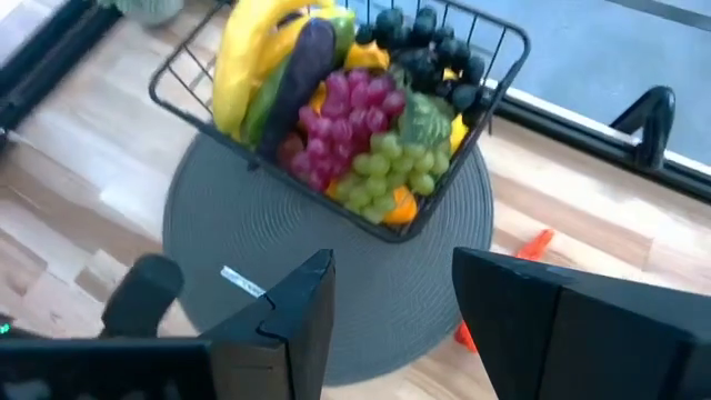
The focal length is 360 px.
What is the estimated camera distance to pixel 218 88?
0.35 meters

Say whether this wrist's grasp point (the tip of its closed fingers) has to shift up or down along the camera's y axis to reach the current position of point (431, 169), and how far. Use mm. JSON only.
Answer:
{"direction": "up", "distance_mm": 45}

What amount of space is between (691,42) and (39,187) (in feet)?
6.75

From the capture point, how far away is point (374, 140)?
11.57 inches

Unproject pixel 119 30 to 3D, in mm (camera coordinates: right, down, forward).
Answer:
(-359, -250, 523)

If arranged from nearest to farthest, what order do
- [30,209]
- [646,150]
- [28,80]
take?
[646,150] → [30,209] → [28,80]

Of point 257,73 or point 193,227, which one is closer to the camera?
point 257,73

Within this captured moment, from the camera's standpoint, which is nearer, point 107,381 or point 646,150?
point 107,381

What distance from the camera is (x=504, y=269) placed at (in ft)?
0.26

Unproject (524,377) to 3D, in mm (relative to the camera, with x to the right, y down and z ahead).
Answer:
(31, 34, 69)

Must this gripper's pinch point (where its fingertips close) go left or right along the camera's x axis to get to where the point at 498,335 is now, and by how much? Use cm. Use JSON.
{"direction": "right", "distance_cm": 1.9}

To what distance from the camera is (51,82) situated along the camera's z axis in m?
0.49

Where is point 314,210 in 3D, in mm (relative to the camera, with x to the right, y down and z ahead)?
(-55, 11, 407)

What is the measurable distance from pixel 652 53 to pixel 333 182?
1696 mm

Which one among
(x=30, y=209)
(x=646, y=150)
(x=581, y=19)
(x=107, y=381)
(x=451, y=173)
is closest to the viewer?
(x=107, y=381)

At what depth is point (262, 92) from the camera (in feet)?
1.20

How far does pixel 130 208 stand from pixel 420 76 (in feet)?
1.21

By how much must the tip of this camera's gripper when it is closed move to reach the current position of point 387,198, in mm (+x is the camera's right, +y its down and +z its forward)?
(10, -21, 198)

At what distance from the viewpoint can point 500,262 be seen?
83mm

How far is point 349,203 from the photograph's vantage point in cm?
31.3

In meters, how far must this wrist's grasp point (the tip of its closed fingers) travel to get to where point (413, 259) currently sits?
0.28

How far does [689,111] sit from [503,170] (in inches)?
56.10

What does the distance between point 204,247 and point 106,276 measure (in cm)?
11.7

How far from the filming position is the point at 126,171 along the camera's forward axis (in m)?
0.44

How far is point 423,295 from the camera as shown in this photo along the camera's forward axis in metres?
0.37

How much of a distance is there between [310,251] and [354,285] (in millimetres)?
61

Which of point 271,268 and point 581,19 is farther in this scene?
point 581,19
